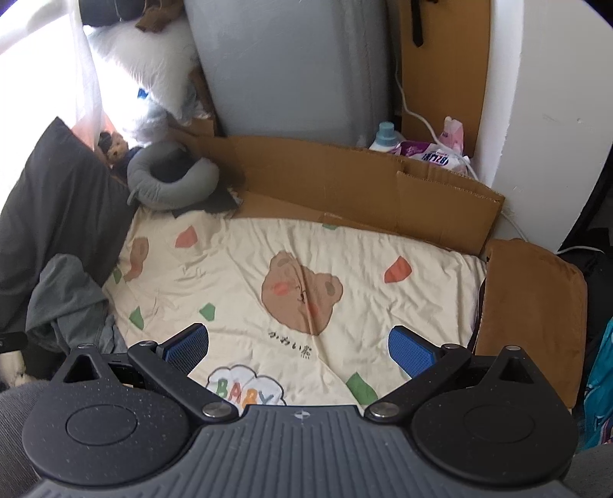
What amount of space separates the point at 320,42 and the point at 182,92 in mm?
435

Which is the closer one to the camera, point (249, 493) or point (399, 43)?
point (249, 493)

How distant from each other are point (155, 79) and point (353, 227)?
2.362 feet

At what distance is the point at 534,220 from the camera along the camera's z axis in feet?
1.544

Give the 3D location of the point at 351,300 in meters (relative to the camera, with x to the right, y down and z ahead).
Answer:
(0.105, 0.101, 0.612)

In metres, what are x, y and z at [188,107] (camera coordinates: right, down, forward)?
(-0.346, -0.442, 0.717)

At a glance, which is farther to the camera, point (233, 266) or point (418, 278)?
point (233, 266)

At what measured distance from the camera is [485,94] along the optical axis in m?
0.568

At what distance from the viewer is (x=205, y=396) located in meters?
0.061

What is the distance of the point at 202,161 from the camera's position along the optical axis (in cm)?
83.7

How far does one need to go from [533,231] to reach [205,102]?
96.7cm

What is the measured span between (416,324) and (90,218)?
0.922 meters

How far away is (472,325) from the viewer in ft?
1.679

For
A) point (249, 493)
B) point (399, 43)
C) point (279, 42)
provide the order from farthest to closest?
point (399, 43) > point (279, 42) > point (249, 493)

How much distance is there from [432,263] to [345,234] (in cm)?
23.7

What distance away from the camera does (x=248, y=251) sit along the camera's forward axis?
0.741 metres

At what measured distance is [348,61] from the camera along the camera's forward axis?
0.519 metres

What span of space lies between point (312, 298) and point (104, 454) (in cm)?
60.2

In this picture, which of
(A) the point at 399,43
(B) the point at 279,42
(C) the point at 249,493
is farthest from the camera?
(A) the point at 399,43

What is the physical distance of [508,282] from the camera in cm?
44.6

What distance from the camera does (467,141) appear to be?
2.344 ft

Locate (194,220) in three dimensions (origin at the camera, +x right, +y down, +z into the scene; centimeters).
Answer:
(-31.7, -9.9, 77.5)
